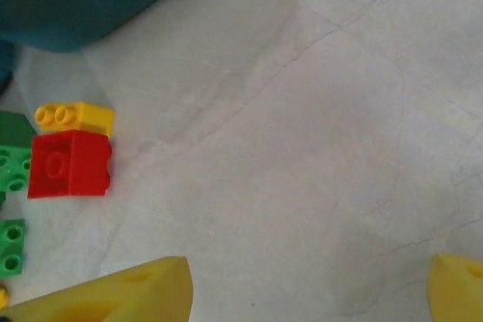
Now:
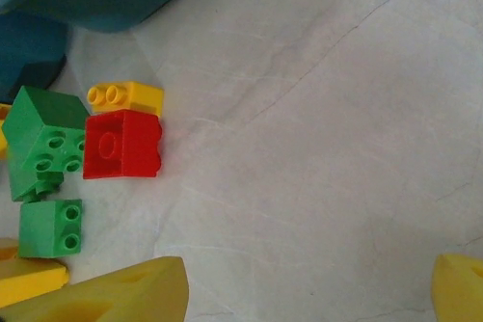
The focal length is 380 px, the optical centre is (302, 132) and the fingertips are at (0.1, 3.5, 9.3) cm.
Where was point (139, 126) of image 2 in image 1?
[88, 146]
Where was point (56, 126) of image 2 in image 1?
[1, 145]
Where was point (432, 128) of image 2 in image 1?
[360, 151]
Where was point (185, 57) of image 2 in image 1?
[136, 80]
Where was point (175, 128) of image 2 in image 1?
[125, 148]
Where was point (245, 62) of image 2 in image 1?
[194, 86]
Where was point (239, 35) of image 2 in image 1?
[189, 61]
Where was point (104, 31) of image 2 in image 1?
[55, 51]
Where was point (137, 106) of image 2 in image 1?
[86, 126]
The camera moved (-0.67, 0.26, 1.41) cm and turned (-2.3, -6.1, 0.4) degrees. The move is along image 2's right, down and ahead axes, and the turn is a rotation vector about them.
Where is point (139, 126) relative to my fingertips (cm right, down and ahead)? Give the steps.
Same point in image 1: (88, 146)
Lens distortion: small
Without the rotation = (88, 146) rotated by (2.3, 6.1, -0.4) degrees = (139, 132)
Disparity in y = 132 - 126 = 6 px, too small to triangulate
Depth by eye ~ 18.0 cm
Right of the camera = (x - centre x) * depth / focal length = (139 - 302) * 18.0 / 380 = -7.7 cm
Down from the camera = (y - centre y) * depth / focal length = (126 - 132) * 18.0 / 380 = -0.3 cm
Offset = (right, down, depth) - fingertips = (-7.7, -0.3, 18.0) - (0.1, 3.5, 9.3) = (-7.8, -3.8, 8.7) cm
Is that point where the fingertips would close? no
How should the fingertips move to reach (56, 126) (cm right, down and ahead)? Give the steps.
Same point in image 1: (1, 145)
Lens distortion: small
Without the rotation = (1, 145) rotated by (2.3, 6.1, -0.4) degrees = (62, 131)
Disparity in x = 62 - 56 = 6 px, too small to triangulate
Depth by eye ~ 20.1 cm
Right of the camera ~ -13.2 cm
Down from the camera ~ -0.3 cm
Offset = (right, down, depth) - fingertips = (-13.2, -0.3, 20.1) - (0.1, 3.5, 9.3) = (-13.3, -3.8, 10.8) cm
Is that point where the fingertips would close? no
